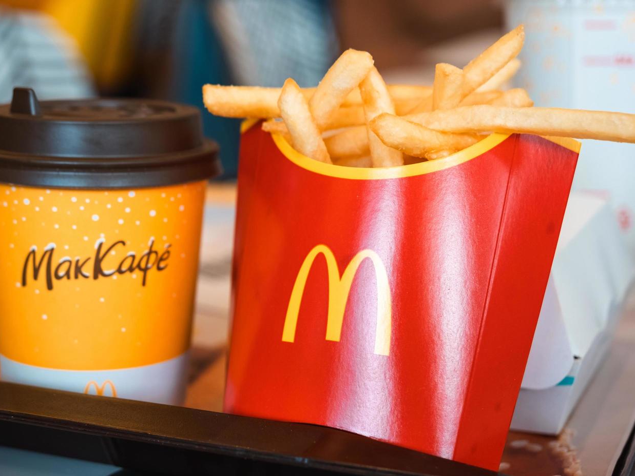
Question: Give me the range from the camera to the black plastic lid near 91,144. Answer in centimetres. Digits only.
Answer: 38.8

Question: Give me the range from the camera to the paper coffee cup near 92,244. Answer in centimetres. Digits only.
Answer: 39.4

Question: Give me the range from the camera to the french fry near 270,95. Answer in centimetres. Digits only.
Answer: 38.2

